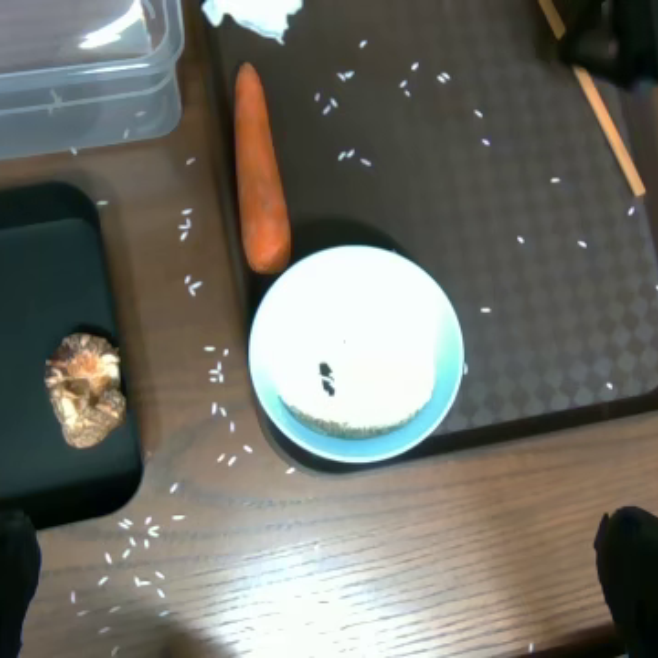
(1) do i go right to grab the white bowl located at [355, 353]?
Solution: yes
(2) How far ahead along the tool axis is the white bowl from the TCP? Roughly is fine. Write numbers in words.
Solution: twenty-five centimetres
